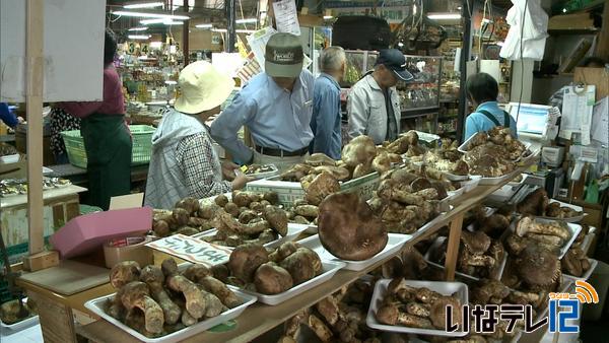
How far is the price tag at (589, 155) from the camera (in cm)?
502.0
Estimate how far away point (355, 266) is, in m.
1.665
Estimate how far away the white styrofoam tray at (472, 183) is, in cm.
242.3
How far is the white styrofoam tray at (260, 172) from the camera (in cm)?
262.3
